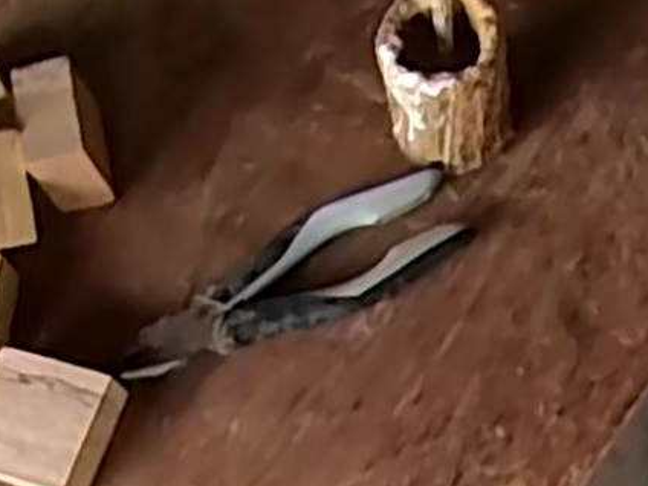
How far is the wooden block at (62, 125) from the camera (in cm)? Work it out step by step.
Edges: (48, 58), (77, 212)
True size ≈ 8.3 cm
Size in the image = √((77 − 48)² + (212 − 58)²) = 157 px
Focal length ≈ 1180 px
Distance from the camera = focal length × true size ÷ size in the image = 1180 × 8.3 ÷ 157 = 62.4 cm
